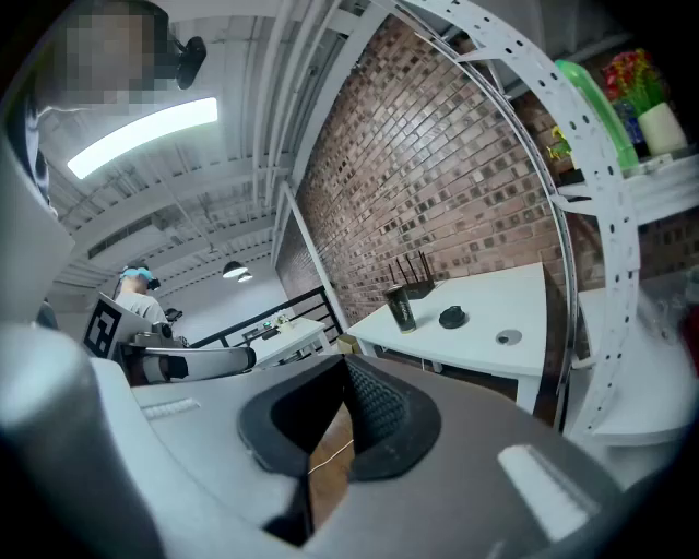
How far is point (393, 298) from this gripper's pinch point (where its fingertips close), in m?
0.472

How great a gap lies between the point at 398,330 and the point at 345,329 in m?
1.602

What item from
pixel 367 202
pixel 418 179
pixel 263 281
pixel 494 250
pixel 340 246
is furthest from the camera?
pixel 263 281

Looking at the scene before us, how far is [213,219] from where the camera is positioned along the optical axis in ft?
8.037

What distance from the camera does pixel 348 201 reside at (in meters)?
1.358

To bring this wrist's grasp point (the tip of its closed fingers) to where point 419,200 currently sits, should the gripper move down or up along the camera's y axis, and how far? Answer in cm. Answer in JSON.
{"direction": "up", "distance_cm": 47.7}

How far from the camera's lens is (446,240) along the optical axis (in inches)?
32.55

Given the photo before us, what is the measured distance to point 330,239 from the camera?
1866 mm

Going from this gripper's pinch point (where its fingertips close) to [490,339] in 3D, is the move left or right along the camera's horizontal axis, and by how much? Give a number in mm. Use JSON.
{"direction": "right", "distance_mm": 360}

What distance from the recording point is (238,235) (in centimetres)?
314.8

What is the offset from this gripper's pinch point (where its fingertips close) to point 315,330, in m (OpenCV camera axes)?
(-0.223, 0.334, 0.987)

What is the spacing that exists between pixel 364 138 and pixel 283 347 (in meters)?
1.507

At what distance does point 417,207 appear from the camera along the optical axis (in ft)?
2.921

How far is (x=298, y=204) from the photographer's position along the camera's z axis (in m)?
2.239

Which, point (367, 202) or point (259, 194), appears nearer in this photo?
point (367, 202)

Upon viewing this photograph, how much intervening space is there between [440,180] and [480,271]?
0.509 m

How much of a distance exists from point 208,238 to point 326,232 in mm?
2708

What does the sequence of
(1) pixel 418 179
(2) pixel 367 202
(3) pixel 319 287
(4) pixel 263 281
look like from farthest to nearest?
(4) pixel 263 281
(3) pixel 319 287
(2) pixel 367 202
(1) pixel 418 179

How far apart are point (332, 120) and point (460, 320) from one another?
1.623 metres

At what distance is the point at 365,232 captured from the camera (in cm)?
134.6

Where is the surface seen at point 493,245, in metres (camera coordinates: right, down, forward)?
(0.682, -0.137, 0.627)

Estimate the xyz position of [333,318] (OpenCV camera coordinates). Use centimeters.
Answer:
(-20.4, 60.8, 222.6)

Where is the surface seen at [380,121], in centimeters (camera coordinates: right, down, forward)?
(19.9, -94.5, 79.8)

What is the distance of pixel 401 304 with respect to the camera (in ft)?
1.790

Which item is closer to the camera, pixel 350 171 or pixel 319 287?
pixel 350 171

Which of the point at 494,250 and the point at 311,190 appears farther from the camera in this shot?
the point at 311,190

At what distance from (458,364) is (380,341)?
12.23 inches
